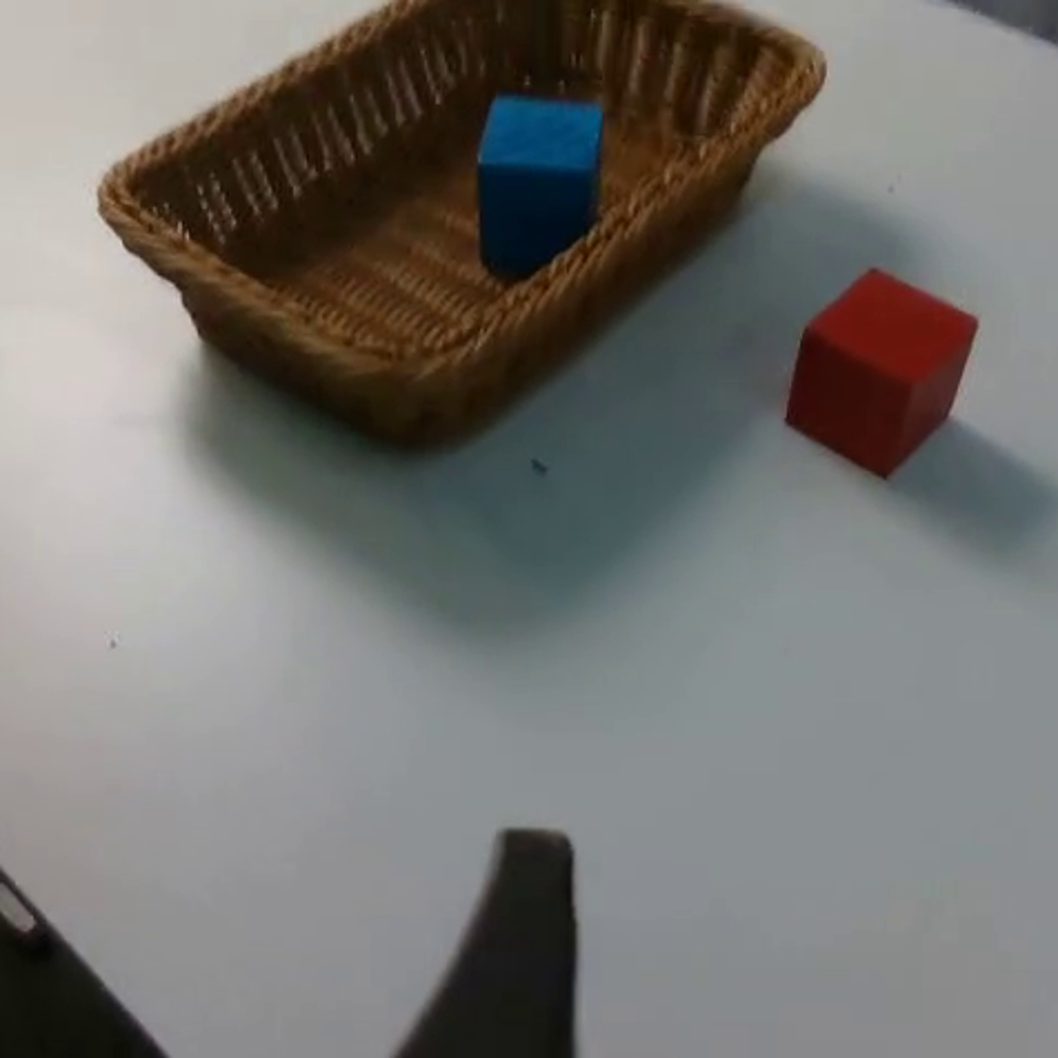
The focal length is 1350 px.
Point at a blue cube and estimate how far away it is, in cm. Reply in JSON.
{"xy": [536, 181], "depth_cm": 57.7}
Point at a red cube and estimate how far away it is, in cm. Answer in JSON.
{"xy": [876, 365], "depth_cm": 51.2}
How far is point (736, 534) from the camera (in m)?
0.53
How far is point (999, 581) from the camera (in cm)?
50.9
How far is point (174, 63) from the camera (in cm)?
75.5
